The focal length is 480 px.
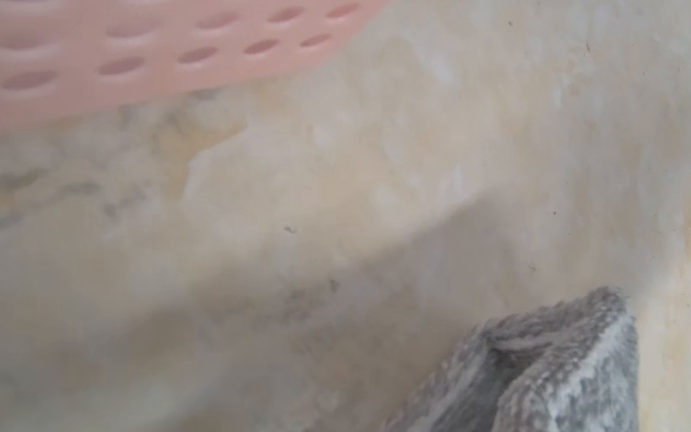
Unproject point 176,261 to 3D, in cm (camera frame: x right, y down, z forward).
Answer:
(-3.7, 1.1, 12.8)

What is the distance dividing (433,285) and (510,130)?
0.076 metres

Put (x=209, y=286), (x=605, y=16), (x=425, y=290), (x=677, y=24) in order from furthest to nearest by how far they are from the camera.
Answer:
1. (x=677, y=24)
2. (x=605, y=16)
3. (x=425, y=290)
4. (x=209, y=286)

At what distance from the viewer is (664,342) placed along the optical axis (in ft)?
0.746

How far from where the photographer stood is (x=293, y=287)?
0.457 ft

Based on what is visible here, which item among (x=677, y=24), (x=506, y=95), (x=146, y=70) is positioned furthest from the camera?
(x=677, y=24)

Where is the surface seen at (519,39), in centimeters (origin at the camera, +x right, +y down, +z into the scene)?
(7.7, -7.4, 20.8)

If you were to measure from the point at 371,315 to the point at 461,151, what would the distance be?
6.9 centimetres

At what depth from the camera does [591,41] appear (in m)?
0.241

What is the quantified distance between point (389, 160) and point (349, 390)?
0.069m

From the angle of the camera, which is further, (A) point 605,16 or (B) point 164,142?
(A) point 605,16

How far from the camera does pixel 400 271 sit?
0.156 meters

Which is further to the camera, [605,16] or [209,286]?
[605,16]

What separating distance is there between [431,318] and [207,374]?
0.068 m

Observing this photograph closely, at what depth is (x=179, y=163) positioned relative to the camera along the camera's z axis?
133 mm

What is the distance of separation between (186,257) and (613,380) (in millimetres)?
113

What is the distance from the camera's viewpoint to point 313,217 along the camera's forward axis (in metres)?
0.146

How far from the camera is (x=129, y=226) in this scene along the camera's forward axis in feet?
0.413

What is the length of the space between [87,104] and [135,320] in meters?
0.043

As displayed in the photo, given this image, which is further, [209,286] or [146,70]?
[209,286]

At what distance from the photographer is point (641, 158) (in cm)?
24.7

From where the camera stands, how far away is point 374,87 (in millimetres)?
165

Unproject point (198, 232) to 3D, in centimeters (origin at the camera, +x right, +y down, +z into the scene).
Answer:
(-3.3, 0.4, 13.2)
